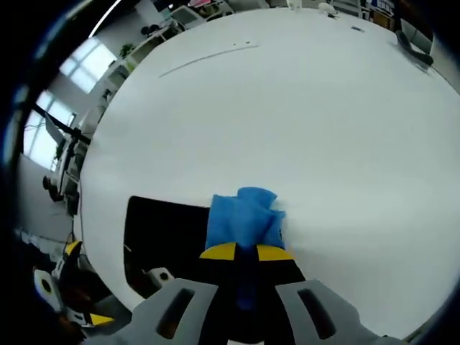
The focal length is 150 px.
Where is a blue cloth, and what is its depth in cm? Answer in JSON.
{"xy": [243, 219], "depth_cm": 11.0}
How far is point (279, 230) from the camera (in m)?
0.12
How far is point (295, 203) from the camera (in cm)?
13.5
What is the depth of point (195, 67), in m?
0.28
